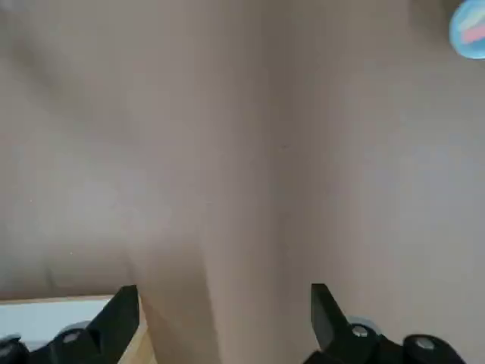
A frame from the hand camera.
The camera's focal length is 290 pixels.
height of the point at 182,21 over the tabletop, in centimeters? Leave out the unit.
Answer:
0
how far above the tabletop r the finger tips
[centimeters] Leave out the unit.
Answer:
32
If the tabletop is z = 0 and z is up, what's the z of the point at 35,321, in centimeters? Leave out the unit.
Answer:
7
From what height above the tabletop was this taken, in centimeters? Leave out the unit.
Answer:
45
